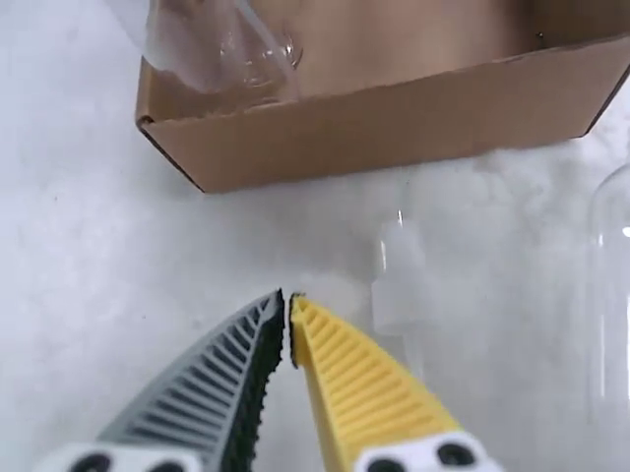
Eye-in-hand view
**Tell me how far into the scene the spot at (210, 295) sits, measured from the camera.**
about 7.2 in

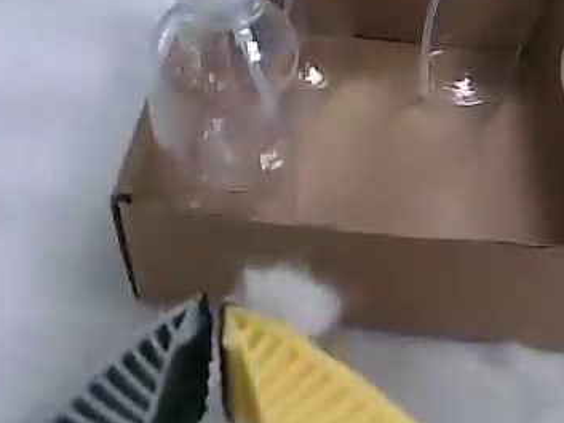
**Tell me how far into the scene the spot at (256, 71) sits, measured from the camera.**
about 7.2 in

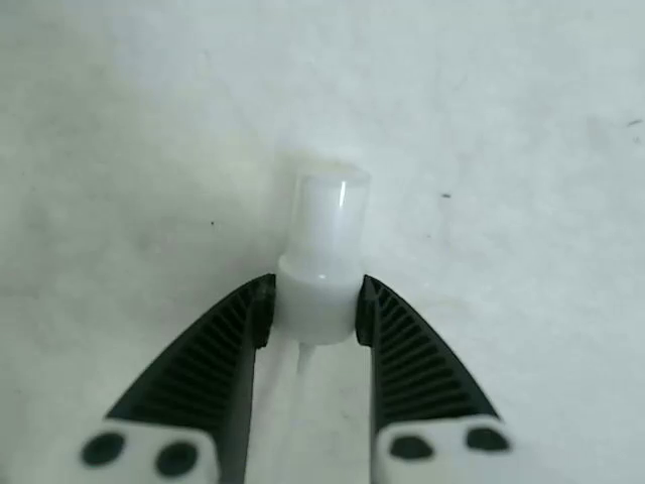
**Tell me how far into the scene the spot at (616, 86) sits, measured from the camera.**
about 4.8 in

